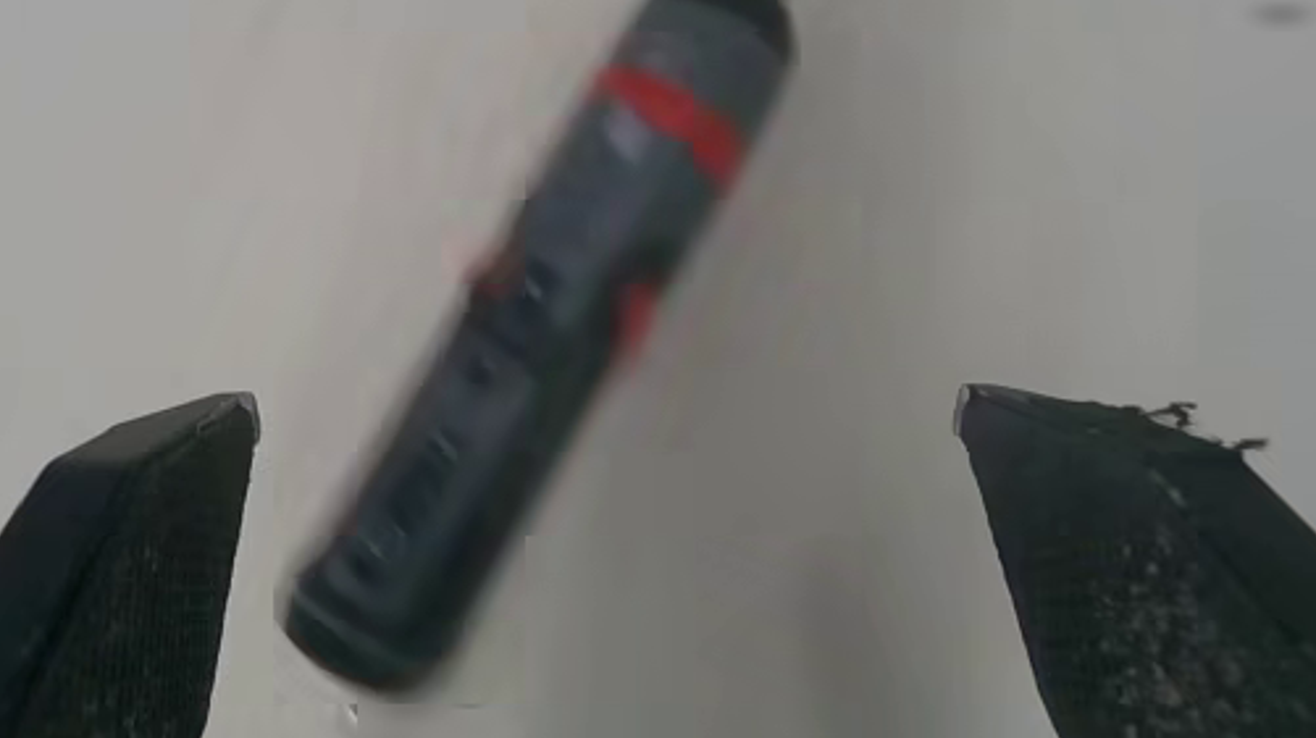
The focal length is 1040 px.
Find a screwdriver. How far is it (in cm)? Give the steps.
Location: (650, 153)
Opposite edges: (561, 143), (702, 229)
Size in the image = √((702 − 561)² + (229 − 143)²) = 165 px
Real size ≈ 2.9 cm
Depth = focal length × real size ÷ size in the image = 1040 × 2.9 ÷ 165 = 18.3 cm
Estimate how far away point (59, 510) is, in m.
0.071
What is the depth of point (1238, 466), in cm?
7.3
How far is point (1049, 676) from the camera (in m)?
0.086
